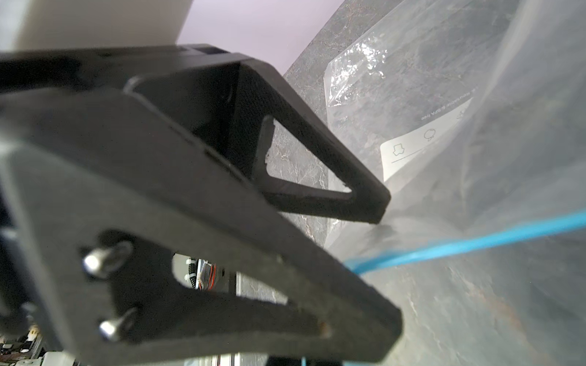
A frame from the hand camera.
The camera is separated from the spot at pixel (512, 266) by 0.136 m.
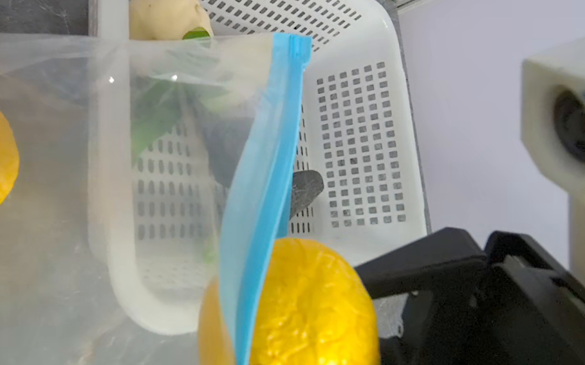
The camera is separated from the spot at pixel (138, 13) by 0.280 m.
